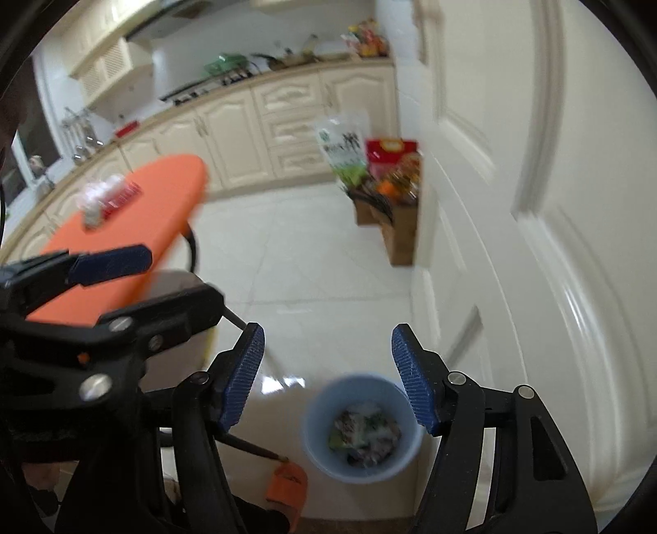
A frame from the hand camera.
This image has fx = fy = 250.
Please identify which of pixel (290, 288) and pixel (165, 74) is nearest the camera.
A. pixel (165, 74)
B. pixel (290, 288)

B

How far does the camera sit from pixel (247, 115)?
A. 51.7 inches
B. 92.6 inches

A

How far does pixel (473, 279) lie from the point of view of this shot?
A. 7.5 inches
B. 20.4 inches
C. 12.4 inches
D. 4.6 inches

C

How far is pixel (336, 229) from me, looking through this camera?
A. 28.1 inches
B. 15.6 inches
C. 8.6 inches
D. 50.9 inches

D

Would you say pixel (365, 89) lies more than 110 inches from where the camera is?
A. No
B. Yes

A

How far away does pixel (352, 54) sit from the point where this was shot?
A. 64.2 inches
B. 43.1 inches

B

